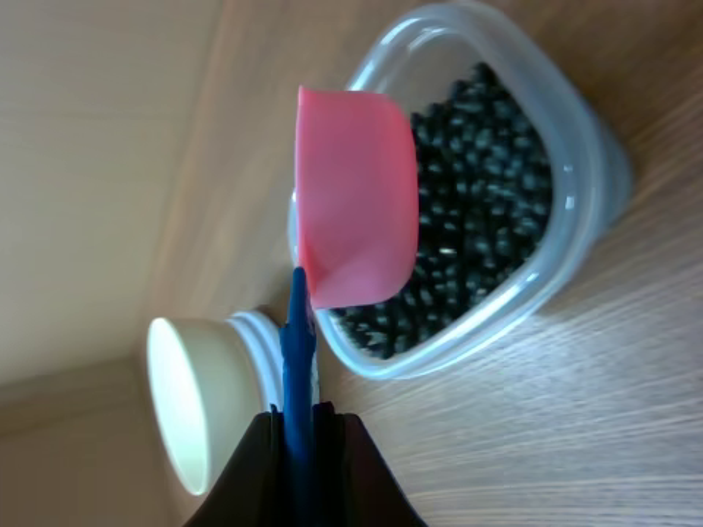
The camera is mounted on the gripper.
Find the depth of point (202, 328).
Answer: It's about 41.8 cm away.
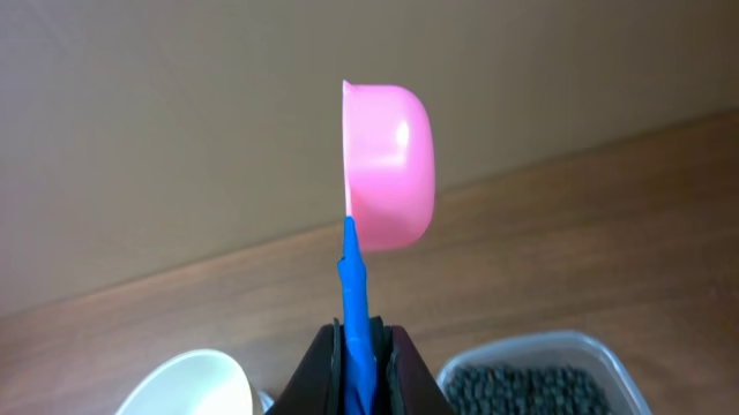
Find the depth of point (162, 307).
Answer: It's about 62.2 cm away.
